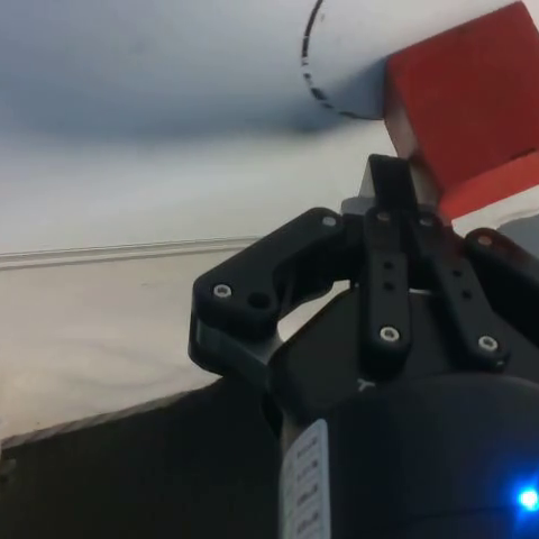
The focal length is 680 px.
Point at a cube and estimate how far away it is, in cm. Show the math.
Pixel: (484, 107)
Edge pixels: (456, 28), (522, 190)
Apparent span = sqrt((522 - 456)^2 + (190 - 28)^2) = 175 px
Actual span ≈ 5.8 cm
Distance from the camera = focal length * actual span / apparent span = 680 * 5.8 / 175 = 22.5 cm
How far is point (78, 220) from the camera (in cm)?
28.1
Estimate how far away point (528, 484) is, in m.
0.10
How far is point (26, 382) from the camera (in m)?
0.56
